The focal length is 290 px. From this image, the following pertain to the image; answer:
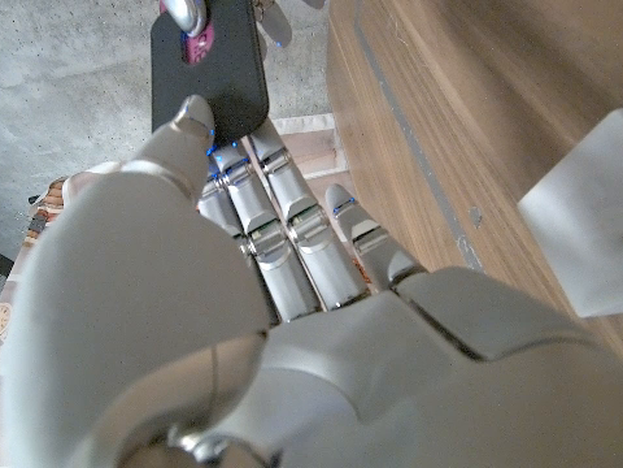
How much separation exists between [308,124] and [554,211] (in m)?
0.723

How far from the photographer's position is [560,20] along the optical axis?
19.4cm

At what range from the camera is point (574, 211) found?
0.449ft

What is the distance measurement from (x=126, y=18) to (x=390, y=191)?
2.248 feet

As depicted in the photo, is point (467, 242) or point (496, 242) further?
point (467, 242)

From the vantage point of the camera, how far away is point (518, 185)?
23.6 centimetres

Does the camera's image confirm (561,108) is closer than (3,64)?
Yes

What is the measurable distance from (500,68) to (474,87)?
29mm

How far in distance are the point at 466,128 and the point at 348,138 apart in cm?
41.3

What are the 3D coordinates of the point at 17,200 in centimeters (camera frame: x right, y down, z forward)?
(-110.6, -11.7, 92.4)

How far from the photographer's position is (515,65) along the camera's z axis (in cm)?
22.7

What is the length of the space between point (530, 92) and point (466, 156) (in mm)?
73

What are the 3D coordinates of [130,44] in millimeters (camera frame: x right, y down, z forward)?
(-445, -426, 655)

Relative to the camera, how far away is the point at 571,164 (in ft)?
0.444

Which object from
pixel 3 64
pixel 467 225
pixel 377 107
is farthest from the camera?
pixel 3 64

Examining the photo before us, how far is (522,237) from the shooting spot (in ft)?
0.776

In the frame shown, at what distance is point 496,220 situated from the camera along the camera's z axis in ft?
0.852

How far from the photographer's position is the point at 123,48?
657mm

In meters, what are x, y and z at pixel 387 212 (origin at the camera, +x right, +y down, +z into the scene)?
(0.117, -0.031, 0.495)

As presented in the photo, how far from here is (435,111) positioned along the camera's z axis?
1.074ft

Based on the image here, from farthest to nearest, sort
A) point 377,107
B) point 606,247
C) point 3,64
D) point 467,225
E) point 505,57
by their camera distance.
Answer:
point 3,64 → point 377,107 → point 467,225 → point 505,57 → point 606,247

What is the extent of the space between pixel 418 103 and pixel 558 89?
0.565 ft
